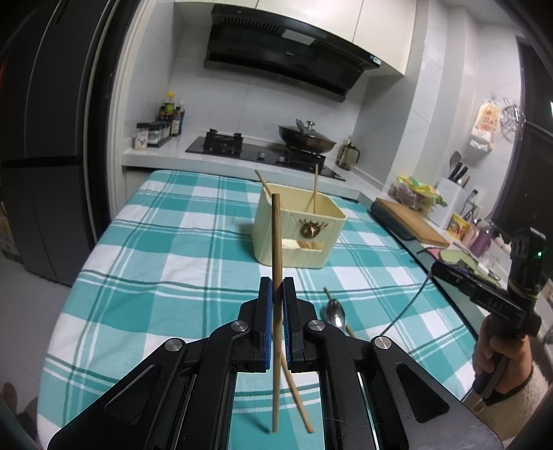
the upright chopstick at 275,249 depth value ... 0.144 m.
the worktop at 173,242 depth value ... 0.393 m.
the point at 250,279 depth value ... 0.373 m.
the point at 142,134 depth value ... 0.656 m.
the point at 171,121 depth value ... 0.968 m.
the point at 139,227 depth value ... 0.404 m.
